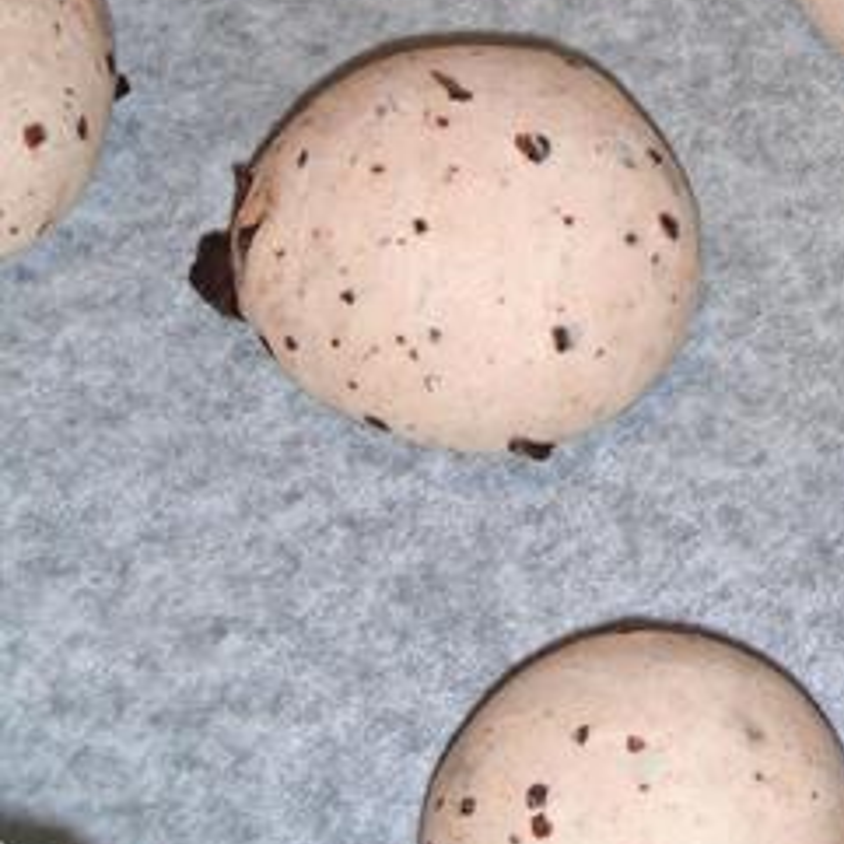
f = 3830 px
How broad is the round bread roll near (x=467, y=246)?

around 69 mm

How much distance separates the camera from the round bread roll near (x=467, y=246)?

around 531 mm

